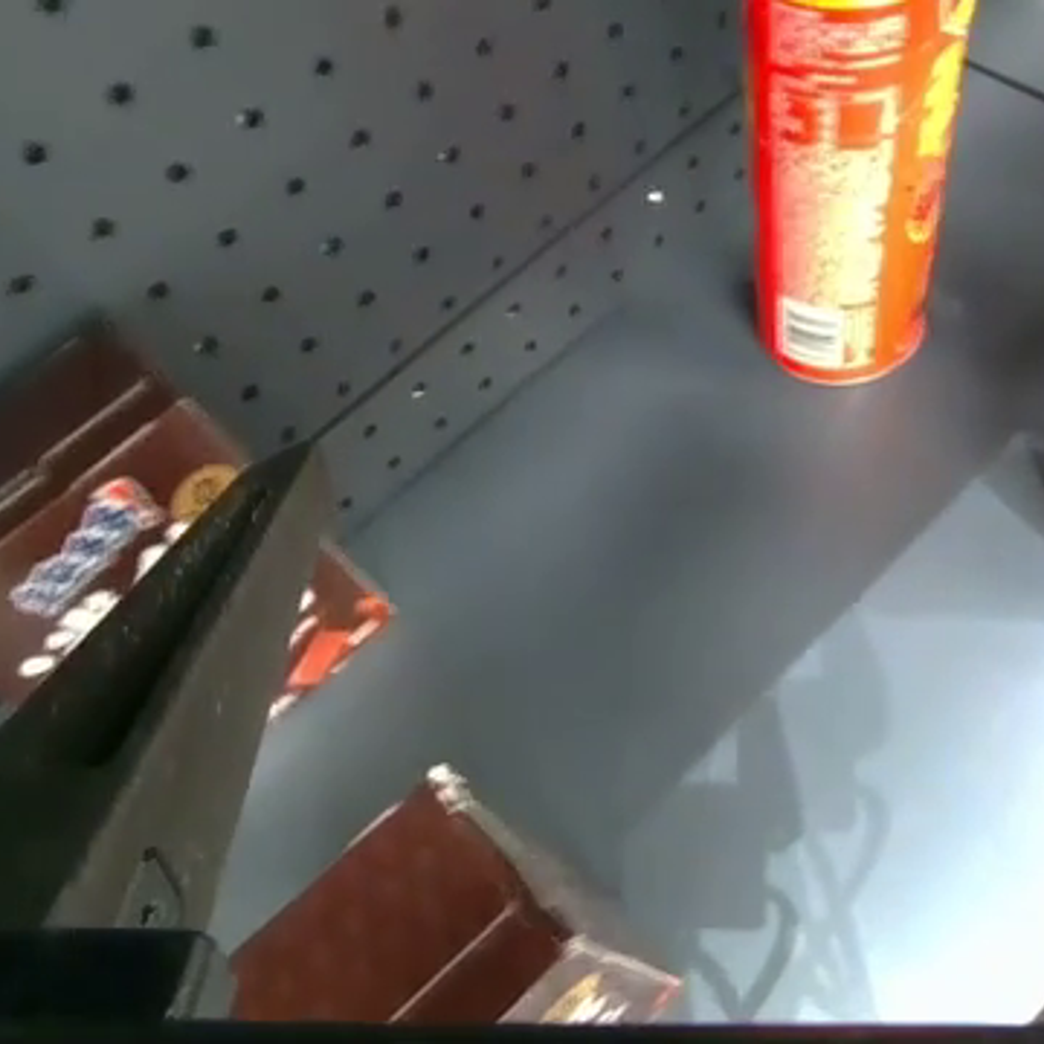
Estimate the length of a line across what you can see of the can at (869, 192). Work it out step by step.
Actual size ~ 5.8 cm
Endpoints: (758, 192), (941, 192)
Apparent size = 941 - 758 = 183 px
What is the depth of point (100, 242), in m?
0.244
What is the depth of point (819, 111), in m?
0.263
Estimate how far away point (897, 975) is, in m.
0.273
